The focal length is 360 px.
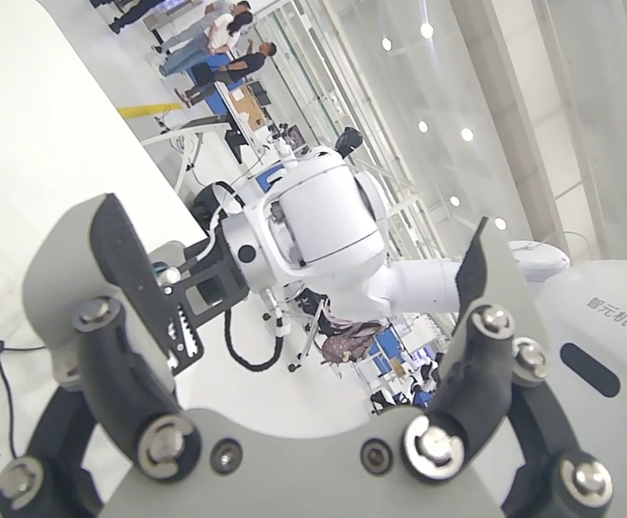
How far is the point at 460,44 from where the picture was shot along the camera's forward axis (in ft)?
12.74

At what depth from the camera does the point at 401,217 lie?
6.03m

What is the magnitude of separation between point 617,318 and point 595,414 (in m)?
0.10

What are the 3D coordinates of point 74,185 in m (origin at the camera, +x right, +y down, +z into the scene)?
(-0.296, -0.089, 0.418)

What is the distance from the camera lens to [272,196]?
1.073ft

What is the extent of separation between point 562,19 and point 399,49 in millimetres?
2289

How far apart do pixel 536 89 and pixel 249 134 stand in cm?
317.5

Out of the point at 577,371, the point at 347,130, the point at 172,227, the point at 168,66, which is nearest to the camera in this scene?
the point at 577,371

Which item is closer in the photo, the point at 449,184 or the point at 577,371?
the point at 577,371

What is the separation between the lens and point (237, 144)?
94.19 inches

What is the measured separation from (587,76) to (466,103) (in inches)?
60.10

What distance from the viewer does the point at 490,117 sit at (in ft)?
14.11

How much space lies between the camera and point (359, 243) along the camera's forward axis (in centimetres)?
31.7

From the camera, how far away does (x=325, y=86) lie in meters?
5.44

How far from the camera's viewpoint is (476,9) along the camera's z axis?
3420 mm

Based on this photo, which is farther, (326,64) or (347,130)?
(326,64)

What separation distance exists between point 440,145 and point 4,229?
579.0cm

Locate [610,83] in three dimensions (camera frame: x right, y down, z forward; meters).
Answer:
(2.649, -1.535, 2.924)

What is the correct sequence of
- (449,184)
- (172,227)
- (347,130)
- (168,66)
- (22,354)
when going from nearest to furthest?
(22,354) < (172,227) < (347,130) < (168,66) < (449,184)

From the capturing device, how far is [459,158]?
5206 millimetres

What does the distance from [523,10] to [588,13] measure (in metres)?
0.61

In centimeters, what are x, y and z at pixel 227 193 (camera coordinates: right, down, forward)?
(-67.2, -50.9, 275.0)

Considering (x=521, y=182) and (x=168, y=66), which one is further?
(x=521, y=182)
